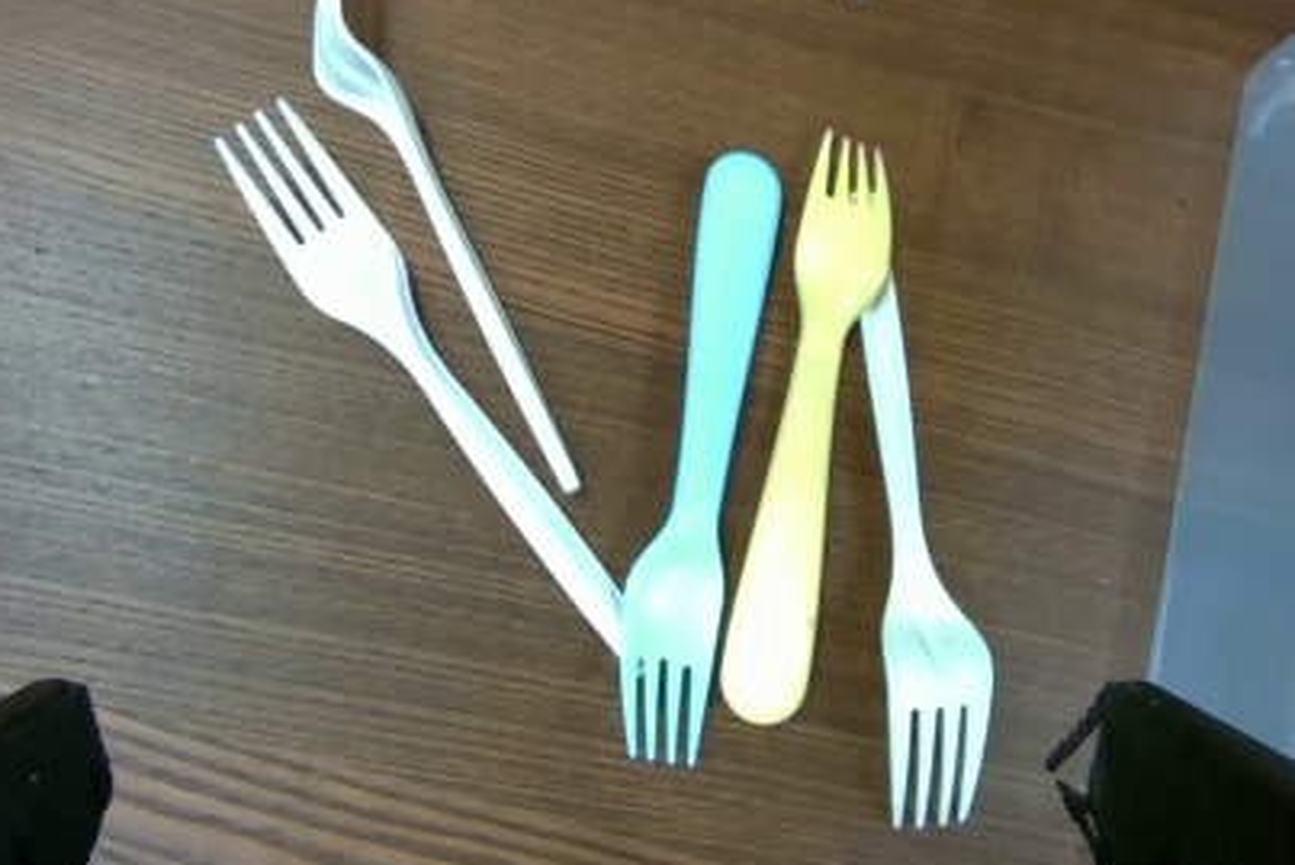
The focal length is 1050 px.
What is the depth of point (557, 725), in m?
0.255
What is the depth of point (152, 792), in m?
0.242
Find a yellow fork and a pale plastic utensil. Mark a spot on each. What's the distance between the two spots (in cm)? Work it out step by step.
Yellow fork: at (846, 217), depth ≈ 28.3 cm
Pale plastic utensil: at (676, 580), depth ≈ 26.1 cm
Offset across the image ≈ 10.5 cm
Depth offset = 28.3 − 26.1 = 2.2 cm
Straight-line distance = √(offset across the image² + depth offset²) = √(10.5² + 2.2²) = 10.7 cm
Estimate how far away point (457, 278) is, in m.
0.275
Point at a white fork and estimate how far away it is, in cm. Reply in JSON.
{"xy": [939, 660], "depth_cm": 26.2}
